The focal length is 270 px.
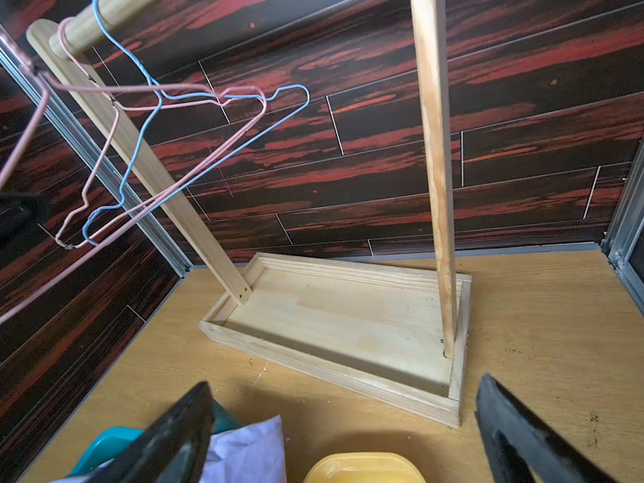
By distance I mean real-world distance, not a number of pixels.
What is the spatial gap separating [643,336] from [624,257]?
6.29 inches

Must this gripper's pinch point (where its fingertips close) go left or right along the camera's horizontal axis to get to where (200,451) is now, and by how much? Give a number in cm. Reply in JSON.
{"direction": "left", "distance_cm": 4.8}

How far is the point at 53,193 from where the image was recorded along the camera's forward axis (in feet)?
2.332

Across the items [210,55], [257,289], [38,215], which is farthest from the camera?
[257,289]

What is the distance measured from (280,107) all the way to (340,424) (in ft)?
1.797

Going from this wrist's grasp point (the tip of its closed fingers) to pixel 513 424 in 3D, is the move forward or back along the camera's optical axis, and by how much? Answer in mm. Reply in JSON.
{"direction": "back", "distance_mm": 24}

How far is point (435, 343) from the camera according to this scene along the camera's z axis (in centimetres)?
47.3

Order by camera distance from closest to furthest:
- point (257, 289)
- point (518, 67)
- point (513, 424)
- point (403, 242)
point (513, 424) < point (518, 67) < point (403, 242) < point (257, 289)

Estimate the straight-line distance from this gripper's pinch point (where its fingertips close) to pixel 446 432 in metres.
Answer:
0.396

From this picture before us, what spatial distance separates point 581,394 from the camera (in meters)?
0.357

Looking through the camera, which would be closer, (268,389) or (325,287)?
(268,389)

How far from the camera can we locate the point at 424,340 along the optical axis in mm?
485

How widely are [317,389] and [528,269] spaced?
1.544 feet

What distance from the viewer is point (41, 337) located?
0.679 metres

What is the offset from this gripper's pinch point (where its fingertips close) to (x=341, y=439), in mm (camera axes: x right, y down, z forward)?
(25, 241, 331)

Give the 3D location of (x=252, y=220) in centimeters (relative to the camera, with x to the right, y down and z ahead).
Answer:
(-19.1, -5.5, 77.3)

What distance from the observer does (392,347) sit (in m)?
0.497

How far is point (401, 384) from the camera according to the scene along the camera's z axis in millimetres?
404

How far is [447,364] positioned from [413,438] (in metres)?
0.119

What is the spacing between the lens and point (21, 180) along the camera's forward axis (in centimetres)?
66.2

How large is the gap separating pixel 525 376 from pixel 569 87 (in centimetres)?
41.4

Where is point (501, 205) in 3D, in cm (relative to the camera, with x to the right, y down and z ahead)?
(36.6, -6.8, 52.7)

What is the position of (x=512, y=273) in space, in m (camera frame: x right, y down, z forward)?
(0.390, 0.060, 0.527)

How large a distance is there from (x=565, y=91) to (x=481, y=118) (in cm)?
11.5

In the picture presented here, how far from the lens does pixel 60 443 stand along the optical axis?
614 millimetres

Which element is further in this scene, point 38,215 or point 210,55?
point 210,55

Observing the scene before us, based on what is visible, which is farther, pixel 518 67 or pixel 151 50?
pixel 151 50
